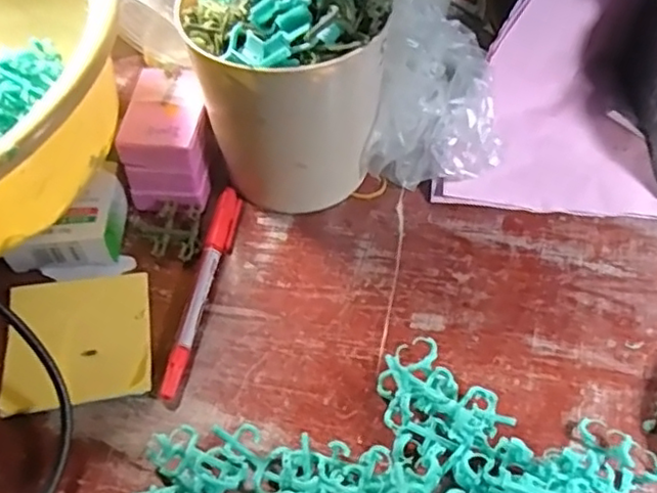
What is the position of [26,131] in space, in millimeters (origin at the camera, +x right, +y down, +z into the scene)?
(-135, -51, 289)

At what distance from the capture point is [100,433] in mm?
322

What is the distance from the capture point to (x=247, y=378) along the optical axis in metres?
0.34

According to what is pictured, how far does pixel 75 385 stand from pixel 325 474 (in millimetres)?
139

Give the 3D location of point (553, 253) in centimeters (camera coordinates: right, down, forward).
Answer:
(13.6, 0.4, 39.0)

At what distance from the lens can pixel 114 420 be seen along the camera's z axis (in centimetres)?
32.7

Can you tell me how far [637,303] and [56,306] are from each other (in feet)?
1.08

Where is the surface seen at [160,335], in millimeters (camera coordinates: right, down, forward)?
(-93, 49, 355)

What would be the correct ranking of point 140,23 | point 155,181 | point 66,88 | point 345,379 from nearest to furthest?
1. point 66,88
2. point 345,379
3. point 155,181
4. point 140,23

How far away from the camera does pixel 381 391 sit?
331 millimetres

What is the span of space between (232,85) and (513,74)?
19.4 cm

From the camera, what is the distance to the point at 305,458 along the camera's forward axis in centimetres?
30.0

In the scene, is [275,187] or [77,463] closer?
[77,463]

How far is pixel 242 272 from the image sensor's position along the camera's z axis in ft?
1.25

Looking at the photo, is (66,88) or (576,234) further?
(576,234)

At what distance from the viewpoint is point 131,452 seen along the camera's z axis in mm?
316

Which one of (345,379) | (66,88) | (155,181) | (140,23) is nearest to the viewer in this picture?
(66,88)

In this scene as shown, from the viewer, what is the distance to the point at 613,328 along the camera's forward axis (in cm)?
35.8

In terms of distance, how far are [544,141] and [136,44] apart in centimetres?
29.4

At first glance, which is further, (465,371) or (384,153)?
(384,153)

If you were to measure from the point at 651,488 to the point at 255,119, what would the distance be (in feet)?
0.88

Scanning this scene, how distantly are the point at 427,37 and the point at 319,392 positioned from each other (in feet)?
0.74

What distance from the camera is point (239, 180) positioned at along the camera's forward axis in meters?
0.41
